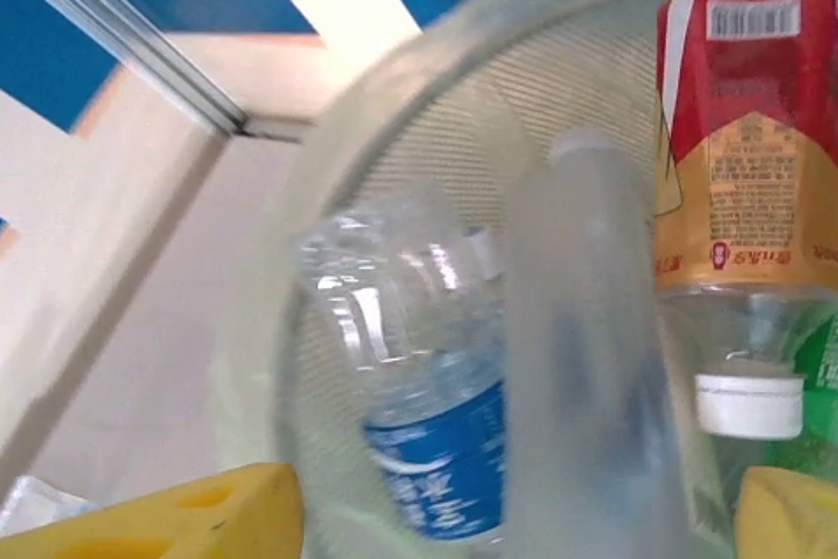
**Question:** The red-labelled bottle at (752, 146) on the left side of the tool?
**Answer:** Nope.

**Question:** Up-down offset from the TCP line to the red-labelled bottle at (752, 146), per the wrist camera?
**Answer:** Viewed through the wrist-mounted camera, the red-labelled bottle at (752, 146) is displaced vertically from the gripper's boresight by 1.3 cm up.

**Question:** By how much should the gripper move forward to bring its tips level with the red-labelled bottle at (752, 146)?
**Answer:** In the pointing direction, the distance still to close between the jaws and the red-labelled bottle at (752, 146) is 11.4 cm.

